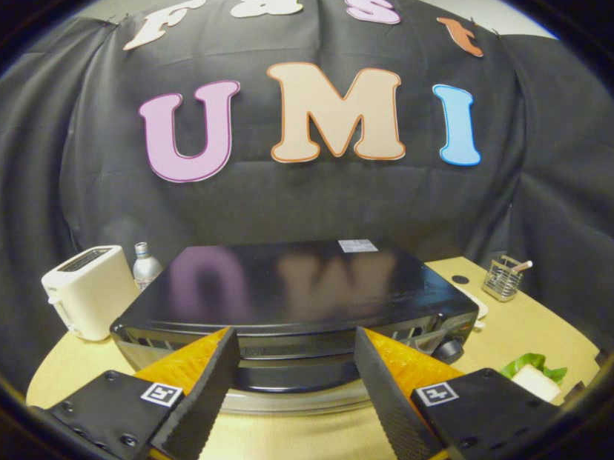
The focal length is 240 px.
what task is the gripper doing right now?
It looks like it's approaching the front of the black appliance, maybe to open it, but the exact task isn't clear.

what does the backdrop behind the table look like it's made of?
Black fabric

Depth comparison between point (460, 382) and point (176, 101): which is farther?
point (176, 101)

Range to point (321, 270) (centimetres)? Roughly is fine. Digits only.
26

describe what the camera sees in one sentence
A two-fingered gripper faces a glossy black oven-like appliance on a light table, with a white toaster, a bottle and a wire mesh cup around it, and a black curtain with colorful letters behind.

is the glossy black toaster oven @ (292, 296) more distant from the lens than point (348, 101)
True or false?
false

